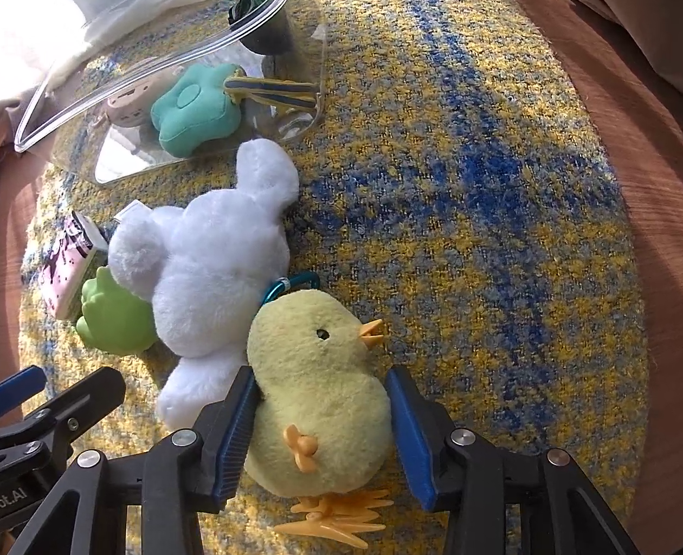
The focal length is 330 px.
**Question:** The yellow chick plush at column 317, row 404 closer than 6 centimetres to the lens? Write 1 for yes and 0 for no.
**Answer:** 0

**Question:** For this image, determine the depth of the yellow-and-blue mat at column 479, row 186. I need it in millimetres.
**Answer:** 148 millimetres

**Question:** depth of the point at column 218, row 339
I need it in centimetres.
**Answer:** 12.5 centimetres

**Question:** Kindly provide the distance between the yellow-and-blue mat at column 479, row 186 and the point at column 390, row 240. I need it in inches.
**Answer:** 2.1 inches

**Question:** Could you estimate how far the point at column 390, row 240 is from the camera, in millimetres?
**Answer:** 153 millimetres

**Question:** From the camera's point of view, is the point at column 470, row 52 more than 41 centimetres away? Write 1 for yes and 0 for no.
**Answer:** 0

